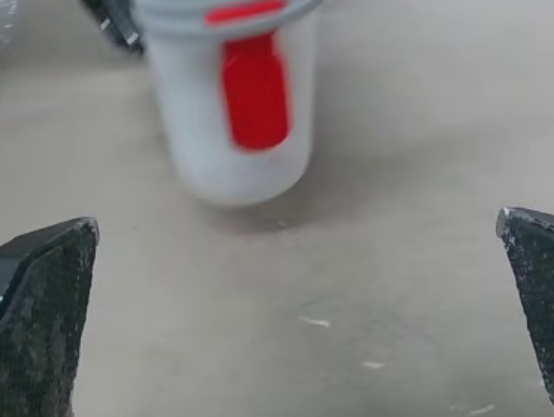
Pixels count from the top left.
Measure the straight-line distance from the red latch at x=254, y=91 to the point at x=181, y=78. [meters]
0.020 m

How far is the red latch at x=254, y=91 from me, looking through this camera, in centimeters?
15.3 cm

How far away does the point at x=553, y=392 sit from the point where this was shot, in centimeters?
8.9 cm

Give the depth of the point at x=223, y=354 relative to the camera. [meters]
0.176 m

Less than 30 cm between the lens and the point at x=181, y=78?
yes

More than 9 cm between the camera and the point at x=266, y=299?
yes

